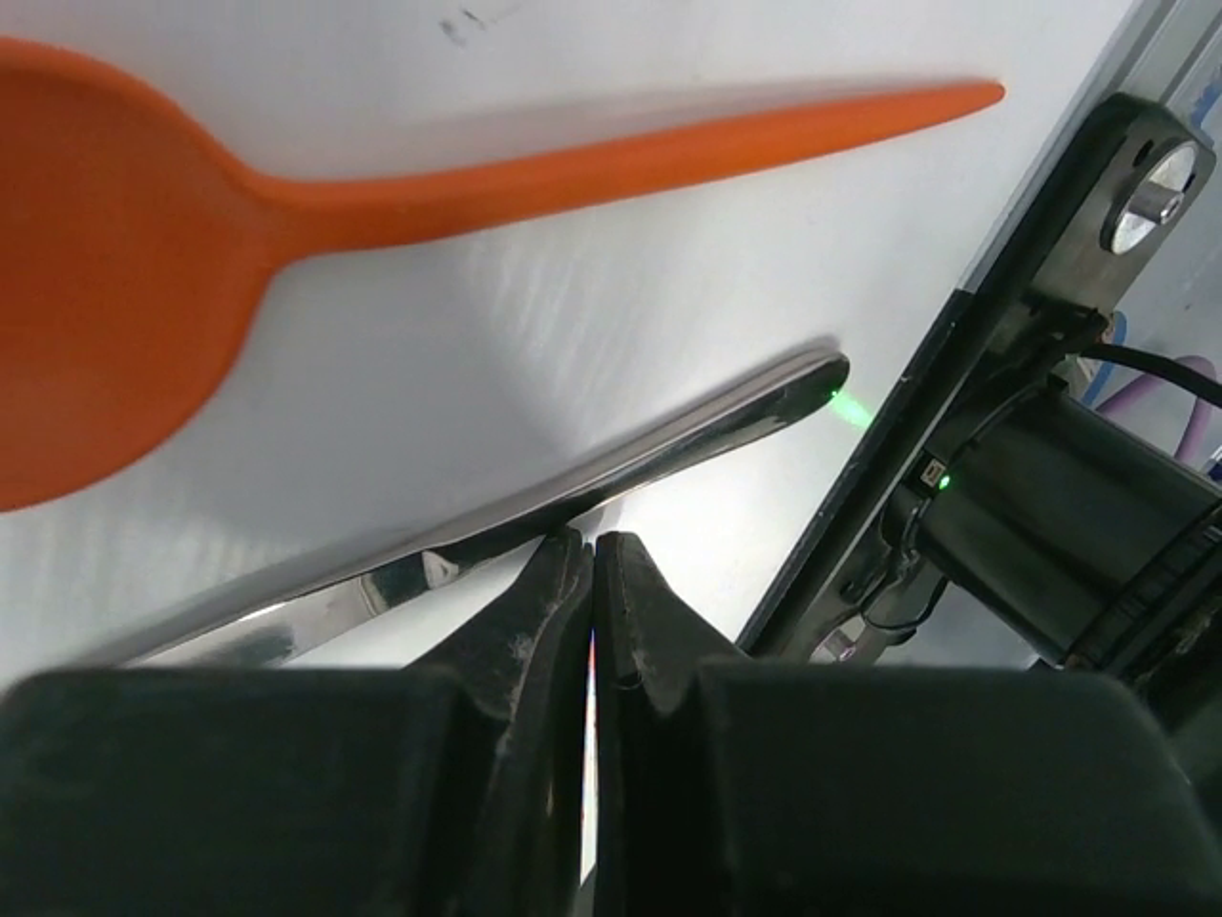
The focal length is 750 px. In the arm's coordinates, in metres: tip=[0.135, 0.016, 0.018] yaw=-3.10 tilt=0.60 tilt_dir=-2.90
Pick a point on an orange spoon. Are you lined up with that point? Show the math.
Orange spoon: pixel (146, 243)
Where the gripper would land if lowered straight down: (583, 535)
Gap right in the image ~ -0.052 m
Gap up in the image ~ 0.081 m
Image right, in the arm's axes = (cos(yaw), sin(yaw)) = (cos(-3.10), sin(-3.10)) = (-0.999, -0.042)
Image up, in the arm's axes = (-sin(yaw), cos(yaw)) = (0.042, -0.999)
Move = gap right * image right + gap up * image up = -0.052 * (-0.999, -0.042) + 0.081 * (0.042, -0.999) = (0.055, -0.079) m
New position = tip + move = (0.135, 0.016) + (0.055, -0.079) = (0.190, -0.063) m
Length of the move = sqrt(0.055**2 + (-0.079)**2) = 0.096 m
Lined up (within 0.02 m)? 0.096 >= 0.02, so no
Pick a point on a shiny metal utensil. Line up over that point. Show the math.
Shiny metal utensil: pixel (270, 629)
Where the gripper would land if lowered straight down: (583, 535)
Gap right in the image ~ -0.058 m
Gap up in the image ~ 0.017 m (as if seen from straight overhead; perspective puts the point's pixel below the landing spot)
Image right, in the arm's axes = (cos(yaw), sin(yaw)) = (cos(-3.10), sin(-3.10)) = (-0.999, -0.042)
Image up, in the arm's axes = (-sin(yaw), cos(yaw)) = (0.042, -0.999)
Move = gap right * image right + gap up * image up = -0.058 * (-0.999, -0.042) + 0.017 * (0.042, -0.999) = (0.059, -0.015) m
New position = tip + move = (0.135, 0.016) + (0.059, -0.015) = (0.194, 0.001) m
Length of the move = sqrt(0.059**2 + (-0.015)**2) = 0.061 m
Already lined up (within 0.02 m)? 0.061 >= 0.02, so no
